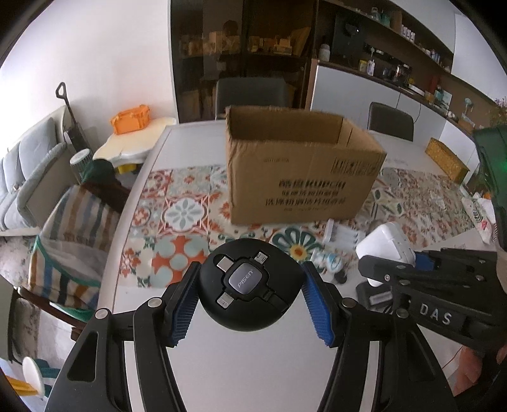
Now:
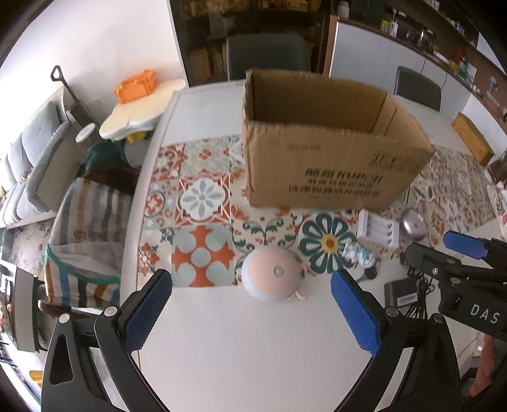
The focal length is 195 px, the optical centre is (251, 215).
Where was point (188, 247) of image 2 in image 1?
[168, 253]
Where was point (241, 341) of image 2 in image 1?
[212, 341]
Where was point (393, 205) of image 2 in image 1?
[360, 220]
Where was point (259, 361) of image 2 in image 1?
[231, 362]
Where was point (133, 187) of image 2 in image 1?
[122, 205]
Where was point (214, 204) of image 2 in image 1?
[194, 219]
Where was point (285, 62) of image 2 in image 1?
[267, 105]
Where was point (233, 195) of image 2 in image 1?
[211, 212]
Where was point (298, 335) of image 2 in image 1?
[270, 335]
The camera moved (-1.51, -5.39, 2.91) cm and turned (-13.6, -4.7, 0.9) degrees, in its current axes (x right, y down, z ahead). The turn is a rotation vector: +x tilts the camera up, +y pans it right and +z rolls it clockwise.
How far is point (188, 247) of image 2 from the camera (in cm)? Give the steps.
Same point in image 1: (168, 253)
Lens distortion: too large to triangulate
Depth by eye ≈ 26.6 cm
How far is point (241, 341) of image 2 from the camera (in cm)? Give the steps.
Same point in image 1: (212, 341)
Lens distortion: too large to triangulate
Depth by eye ≈ 20.5 cm
